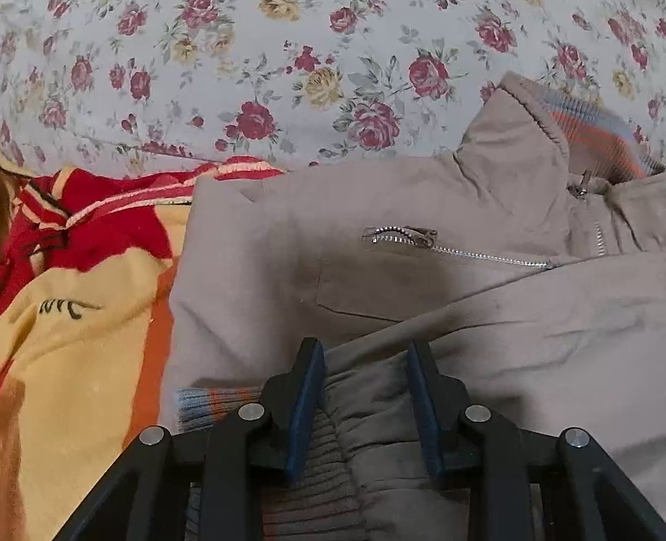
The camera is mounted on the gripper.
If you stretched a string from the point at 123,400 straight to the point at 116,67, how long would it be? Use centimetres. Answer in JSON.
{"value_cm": 22.3}
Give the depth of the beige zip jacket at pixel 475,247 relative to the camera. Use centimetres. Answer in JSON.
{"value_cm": 15.6}
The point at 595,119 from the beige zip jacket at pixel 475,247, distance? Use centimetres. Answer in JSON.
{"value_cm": 14.2}
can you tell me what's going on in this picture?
a two-fingered gripper is held over clothes lying on a flowery fabric.
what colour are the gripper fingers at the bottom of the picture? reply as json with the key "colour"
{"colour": "black"}
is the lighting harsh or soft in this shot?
the lighting is soft and fairly even, with no harsh glare.
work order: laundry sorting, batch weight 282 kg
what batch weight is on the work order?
282 kg
